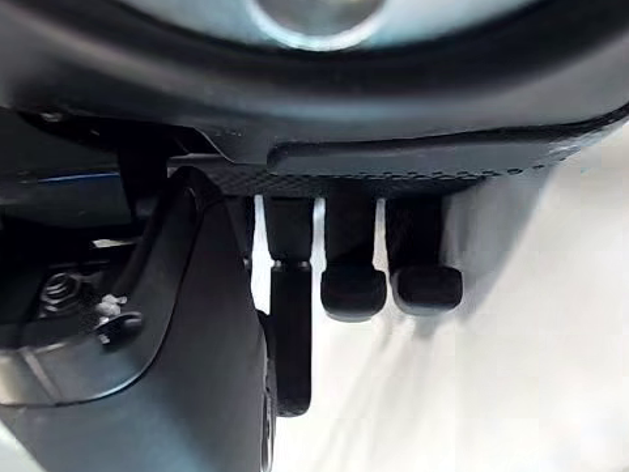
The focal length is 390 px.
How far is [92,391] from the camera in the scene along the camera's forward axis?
0.164ft

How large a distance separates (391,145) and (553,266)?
0.266 ft

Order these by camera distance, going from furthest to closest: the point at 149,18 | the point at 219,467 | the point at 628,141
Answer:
the point at 628,141 → the point at 219,467 → the point at 149,18

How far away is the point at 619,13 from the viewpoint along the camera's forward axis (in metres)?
0.05

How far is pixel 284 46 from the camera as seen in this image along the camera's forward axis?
0.05m

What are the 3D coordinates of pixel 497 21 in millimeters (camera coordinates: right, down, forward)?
(24, -28, 52)

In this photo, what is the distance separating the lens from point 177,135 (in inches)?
2.77

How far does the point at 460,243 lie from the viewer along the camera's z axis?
0.13 metres

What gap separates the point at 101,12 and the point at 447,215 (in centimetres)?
10.8

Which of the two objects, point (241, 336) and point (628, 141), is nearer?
point (241, 336)

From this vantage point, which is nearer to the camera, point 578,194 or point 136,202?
point 136,202

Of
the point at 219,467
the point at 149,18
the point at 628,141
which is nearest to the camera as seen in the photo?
the point at 149,18

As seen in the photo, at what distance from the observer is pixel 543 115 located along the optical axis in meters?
0.06

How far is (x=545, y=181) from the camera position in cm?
11.3

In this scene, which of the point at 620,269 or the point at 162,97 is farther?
the point at 620,269

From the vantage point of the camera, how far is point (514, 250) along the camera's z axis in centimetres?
12.0

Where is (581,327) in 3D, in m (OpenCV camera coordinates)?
(0.076, 0.026, 0.117)

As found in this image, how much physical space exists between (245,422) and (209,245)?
0.04m

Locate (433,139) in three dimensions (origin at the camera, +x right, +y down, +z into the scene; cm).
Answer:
(1.8, -1.5, 6.2)

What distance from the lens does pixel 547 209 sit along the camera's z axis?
4.50 inches

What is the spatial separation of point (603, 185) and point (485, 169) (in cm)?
5.5

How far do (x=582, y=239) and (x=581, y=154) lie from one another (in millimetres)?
23

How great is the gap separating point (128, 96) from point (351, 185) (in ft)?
0.21
